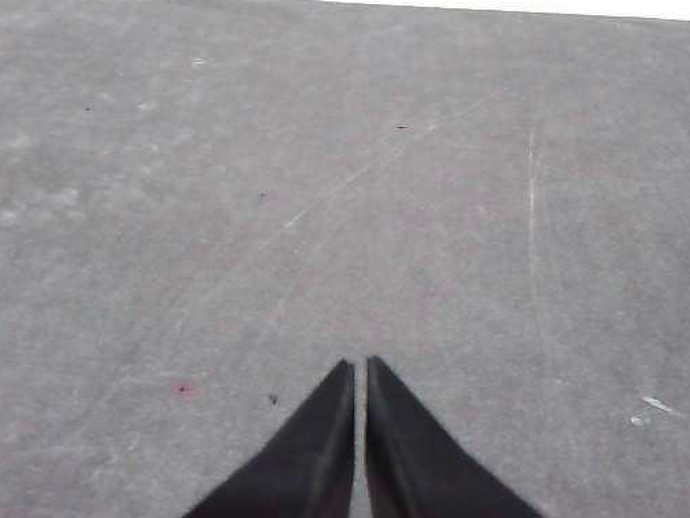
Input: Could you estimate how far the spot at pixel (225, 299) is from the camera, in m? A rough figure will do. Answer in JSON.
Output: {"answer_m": 0.30}
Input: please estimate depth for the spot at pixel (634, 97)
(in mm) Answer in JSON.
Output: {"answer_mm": 495}
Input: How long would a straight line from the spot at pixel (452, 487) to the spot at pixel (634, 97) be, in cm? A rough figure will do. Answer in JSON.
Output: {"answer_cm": 50}
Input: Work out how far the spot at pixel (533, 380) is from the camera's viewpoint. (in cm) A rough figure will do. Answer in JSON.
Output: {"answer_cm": 26}
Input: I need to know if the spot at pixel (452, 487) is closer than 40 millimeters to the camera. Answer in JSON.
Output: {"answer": false}
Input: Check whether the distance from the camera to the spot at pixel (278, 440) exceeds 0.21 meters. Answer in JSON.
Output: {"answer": false}
